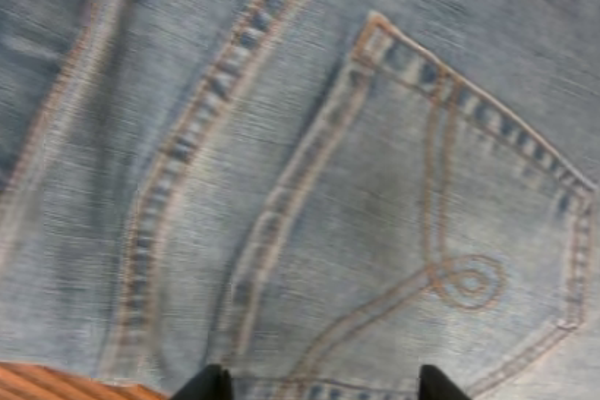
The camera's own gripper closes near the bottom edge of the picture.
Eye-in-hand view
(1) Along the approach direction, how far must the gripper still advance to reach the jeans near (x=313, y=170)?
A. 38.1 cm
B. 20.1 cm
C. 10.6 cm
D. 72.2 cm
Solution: C.
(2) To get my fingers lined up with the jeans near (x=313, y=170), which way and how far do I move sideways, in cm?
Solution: left 0.4 cm
